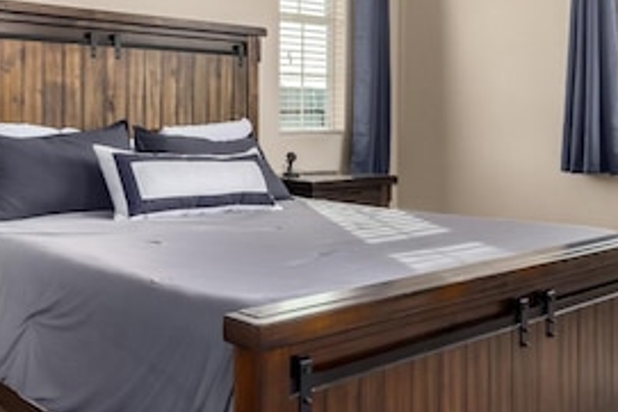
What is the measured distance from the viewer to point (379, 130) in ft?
15.8

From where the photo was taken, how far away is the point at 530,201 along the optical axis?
189 inches

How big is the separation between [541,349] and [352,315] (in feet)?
2.72

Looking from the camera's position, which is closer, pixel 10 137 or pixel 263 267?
pixel 263 267

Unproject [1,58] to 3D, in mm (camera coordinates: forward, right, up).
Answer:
(3101, -1328, 639)

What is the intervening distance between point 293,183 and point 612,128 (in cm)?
163

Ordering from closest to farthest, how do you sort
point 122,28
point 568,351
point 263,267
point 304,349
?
point 304,349
point 263,267
point 568,351
point 122,28

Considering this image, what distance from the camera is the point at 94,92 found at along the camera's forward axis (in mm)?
3451

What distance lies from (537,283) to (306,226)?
0.82 m

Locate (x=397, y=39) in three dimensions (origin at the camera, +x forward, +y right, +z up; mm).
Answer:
(5288, 572, 1126)

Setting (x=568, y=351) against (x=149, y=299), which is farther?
(x=568, y=351)

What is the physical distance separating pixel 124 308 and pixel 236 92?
2551mm

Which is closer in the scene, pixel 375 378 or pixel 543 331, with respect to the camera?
pixel 375 378

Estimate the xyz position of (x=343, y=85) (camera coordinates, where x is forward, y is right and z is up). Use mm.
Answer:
(4949, 198, 772)

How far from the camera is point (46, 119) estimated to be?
328 cm

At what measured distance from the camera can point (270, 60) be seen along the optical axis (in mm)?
4489

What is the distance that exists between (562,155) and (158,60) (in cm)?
225

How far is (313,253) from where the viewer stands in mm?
2173

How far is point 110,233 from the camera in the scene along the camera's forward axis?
2385 mm

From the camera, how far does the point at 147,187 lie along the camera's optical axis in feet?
9.09

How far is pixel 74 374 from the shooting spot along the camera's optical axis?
1.87 meters

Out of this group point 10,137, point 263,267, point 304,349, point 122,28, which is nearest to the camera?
point 304,349

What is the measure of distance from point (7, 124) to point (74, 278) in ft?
4.84
